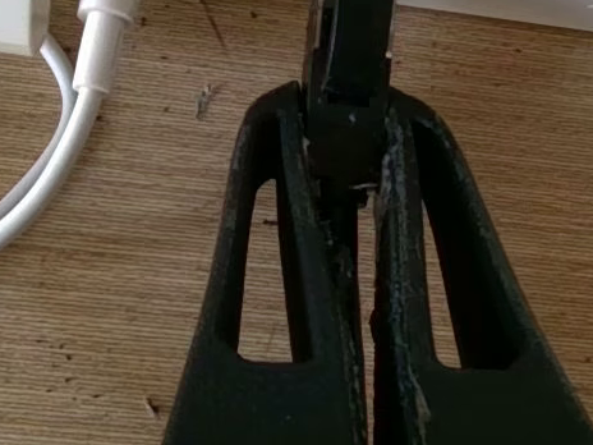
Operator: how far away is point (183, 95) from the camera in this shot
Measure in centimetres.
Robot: The camera is 13.9 centimetres from point (183, 95).
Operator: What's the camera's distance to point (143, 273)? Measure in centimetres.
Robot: I'd say 13.3 centimetres.
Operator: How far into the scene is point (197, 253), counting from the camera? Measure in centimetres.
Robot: Around 13.5 centimetres.
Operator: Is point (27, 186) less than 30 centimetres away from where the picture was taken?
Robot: Yes.
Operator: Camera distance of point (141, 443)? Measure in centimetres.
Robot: Around 12.9 centimetres.
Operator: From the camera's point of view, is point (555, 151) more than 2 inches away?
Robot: Yes.
